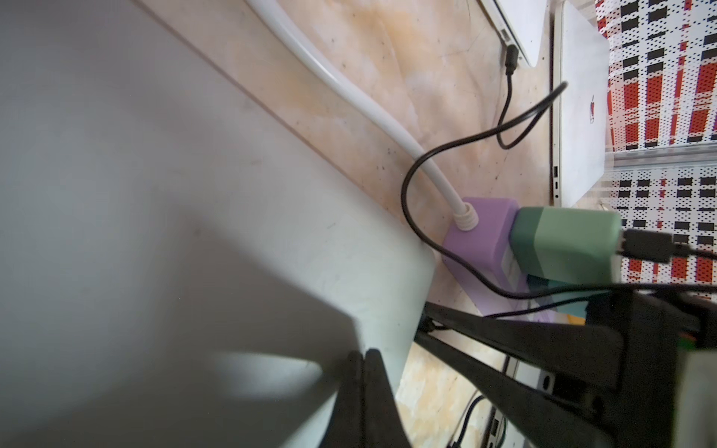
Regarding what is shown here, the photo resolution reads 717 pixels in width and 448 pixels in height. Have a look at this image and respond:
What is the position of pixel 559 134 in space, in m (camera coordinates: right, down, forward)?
(0.221, -0.091, 0.280)

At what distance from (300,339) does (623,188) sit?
3.195ft

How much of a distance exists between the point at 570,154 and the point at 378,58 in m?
0.308

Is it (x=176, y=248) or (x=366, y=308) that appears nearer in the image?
(x=176, y=248)

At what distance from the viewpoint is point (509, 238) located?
14.9 cm

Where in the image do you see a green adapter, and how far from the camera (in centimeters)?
[562, 248], 12.9 centimeters

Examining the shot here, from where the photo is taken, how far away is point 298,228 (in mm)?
82

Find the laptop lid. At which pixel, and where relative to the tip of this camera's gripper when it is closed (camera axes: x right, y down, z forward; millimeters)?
[193, 194], offset (-42, -57, -32)

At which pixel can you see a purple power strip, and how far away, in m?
(481, 239), 0.146 m

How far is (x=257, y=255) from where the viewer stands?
2.94 inches

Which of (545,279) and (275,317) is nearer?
(275,317)

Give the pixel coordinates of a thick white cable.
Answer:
(348, 96)

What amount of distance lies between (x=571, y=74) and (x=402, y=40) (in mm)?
278

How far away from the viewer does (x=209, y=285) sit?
67 mm

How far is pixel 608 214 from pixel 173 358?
0.182m

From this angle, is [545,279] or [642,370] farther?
[545,279]

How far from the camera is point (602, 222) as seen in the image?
0.122 meters

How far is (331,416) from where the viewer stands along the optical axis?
66mm

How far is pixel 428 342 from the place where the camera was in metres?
0.131

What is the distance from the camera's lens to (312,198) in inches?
3.31

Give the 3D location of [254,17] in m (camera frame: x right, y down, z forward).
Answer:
(-0.034, -0.061, 0.080)
